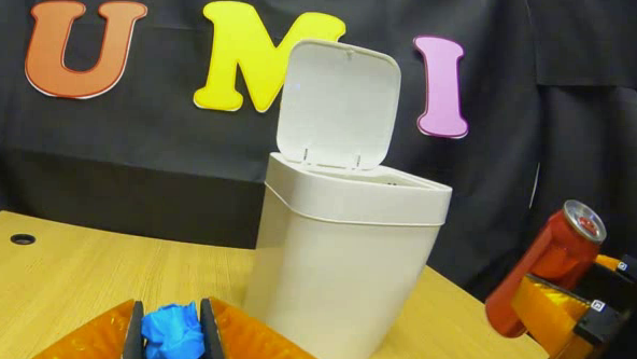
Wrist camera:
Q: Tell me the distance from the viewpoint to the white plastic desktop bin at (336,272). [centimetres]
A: 32.6
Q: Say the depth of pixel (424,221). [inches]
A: 13.3
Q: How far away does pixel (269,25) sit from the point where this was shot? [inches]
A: 28.5
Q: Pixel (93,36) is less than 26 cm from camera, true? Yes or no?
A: no
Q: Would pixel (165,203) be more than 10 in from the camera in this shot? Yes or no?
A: yes
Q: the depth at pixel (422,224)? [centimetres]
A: 33.9
